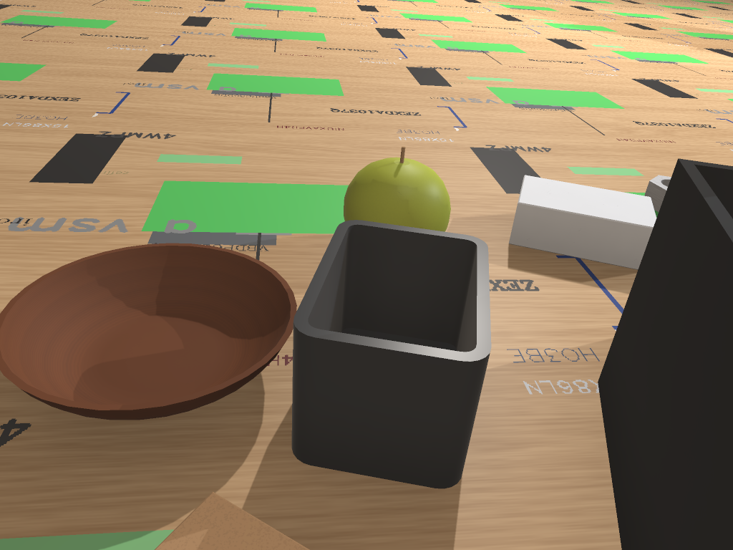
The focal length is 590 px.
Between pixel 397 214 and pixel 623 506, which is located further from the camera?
pixel 397 214

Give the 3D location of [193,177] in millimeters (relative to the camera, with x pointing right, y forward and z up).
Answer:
(-145, 493, 81)

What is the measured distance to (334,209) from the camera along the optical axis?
0.460m

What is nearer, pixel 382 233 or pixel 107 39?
pixel 382 233

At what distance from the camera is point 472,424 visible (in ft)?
0.742

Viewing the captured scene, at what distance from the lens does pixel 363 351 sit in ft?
0.685

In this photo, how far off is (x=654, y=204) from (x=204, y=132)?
429 millimetres

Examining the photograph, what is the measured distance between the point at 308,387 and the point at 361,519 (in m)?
0.054

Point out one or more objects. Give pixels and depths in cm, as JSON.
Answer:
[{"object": "box", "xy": [583, 221], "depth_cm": 40.6}, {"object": "bowl", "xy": [145, 330], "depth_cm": 30.5}]

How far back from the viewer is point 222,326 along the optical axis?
31.3 cm

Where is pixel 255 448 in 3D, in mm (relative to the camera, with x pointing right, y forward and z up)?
(-47, 249, -73)

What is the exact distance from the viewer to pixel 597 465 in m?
0.255

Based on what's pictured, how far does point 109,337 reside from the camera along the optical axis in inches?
11.74

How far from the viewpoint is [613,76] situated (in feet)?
3.296

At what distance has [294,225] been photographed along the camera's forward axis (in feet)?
1.415

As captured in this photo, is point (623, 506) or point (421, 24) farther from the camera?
point (421, 24)

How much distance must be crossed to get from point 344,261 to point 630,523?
0.164 metres

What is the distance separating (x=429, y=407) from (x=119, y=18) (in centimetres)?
117.7
